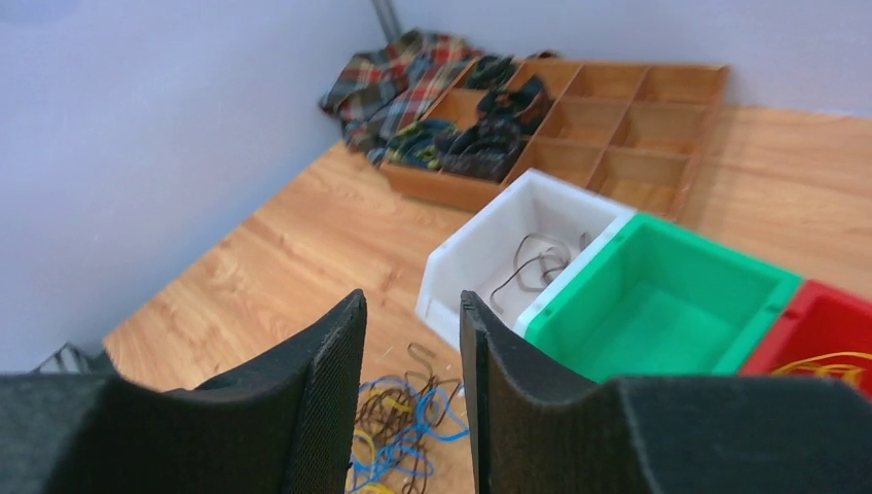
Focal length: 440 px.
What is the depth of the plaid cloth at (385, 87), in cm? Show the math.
True size ≈ 23.7 cm
Edges: (343, 133), (436, 33)
Apparent size = √((436 − 343)² + (133 − 33)²) = 137 px
Distance = focal length × true size ÷ apparent size = 440 × 23.7 ÷ 137 = 76.1 cm
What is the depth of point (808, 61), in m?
0.463
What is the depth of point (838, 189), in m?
0.416
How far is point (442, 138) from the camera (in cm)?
52.5
